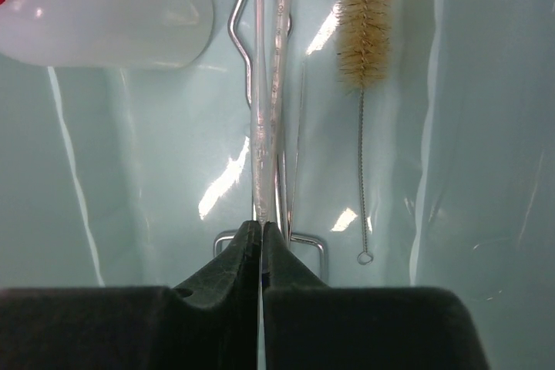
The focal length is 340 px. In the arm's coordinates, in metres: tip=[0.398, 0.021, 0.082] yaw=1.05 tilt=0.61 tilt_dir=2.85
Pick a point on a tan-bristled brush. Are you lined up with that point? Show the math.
Tan-bristled brush: at (364, 18)
Spot straight below the gripper: (282, 190)
Error right in the image ≈ 0.044 m
Error up in the image ≈ 0.093 m
Image right, in the arm's axes = (cos(yaw), sin(yaw)) = (cos(1.05), sin(1.05)) = (0.498, 0.867)
Image up, in the arm's axes = (-sin(yaw), cos(yaw)) = (-0.867, 0.498)
Move = error right · image right + error up · image up = 0.044 · (0.498, 0.867) + 0.093 · (-0.867, 0.498) = (-0.059, 0.084) m
Goal = tip + move = (0.398, 0.021) + (-0.059, 0.084) = (0.339, 0.105) m
Distance to move = √((-0.059)² + 0.084²) = 0.103 m
Lined up (within 0.02 m)? 0.103 ≥ 0.02, so no
